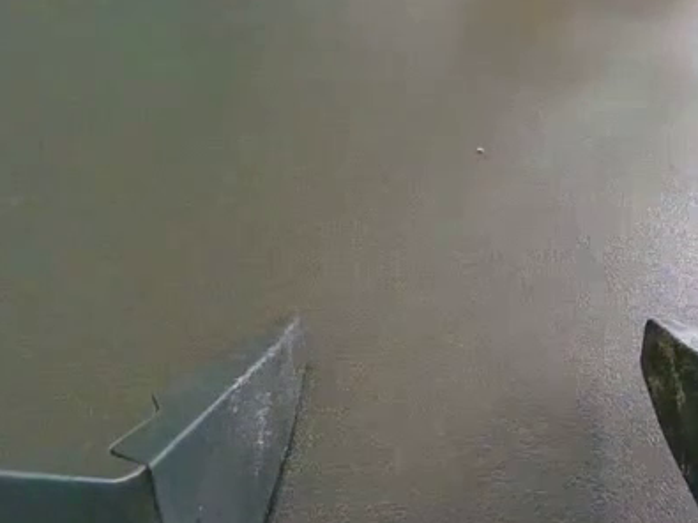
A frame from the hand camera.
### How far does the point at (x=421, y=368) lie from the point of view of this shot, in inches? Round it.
5 in.

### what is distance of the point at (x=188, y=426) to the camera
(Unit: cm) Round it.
7 cm.

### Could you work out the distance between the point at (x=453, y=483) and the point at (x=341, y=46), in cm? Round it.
13 cm.

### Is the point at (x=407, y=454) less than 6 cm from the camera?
No.

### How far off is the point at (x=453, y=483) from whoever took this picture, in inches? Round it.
4 in.

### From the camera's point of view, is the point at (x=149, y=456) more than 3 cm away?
Yes.

